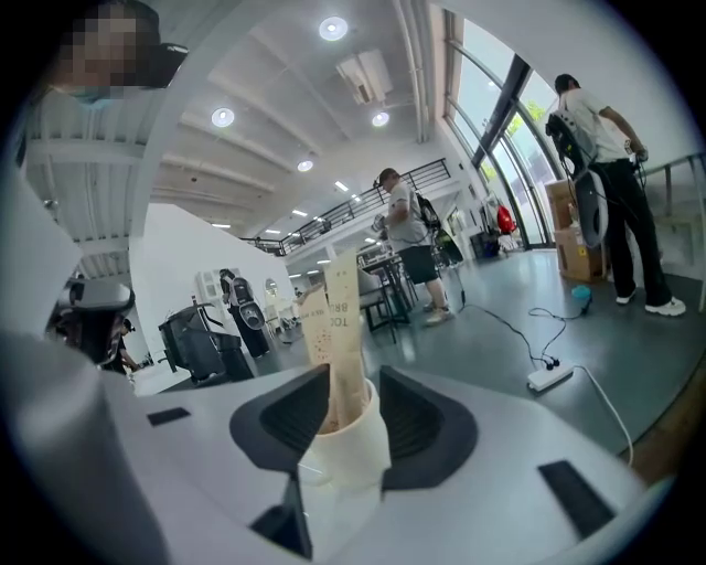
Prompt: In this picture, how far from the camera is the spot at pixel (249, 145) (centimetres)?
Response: 411.9 cm

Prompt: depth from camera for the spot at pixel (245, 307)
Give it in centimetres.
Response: 247.3 cm

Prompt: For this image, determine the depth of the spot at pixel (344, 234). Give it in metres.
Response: 6.250 m

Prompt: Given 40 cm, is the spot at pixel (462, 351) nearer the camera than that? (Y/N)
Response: N

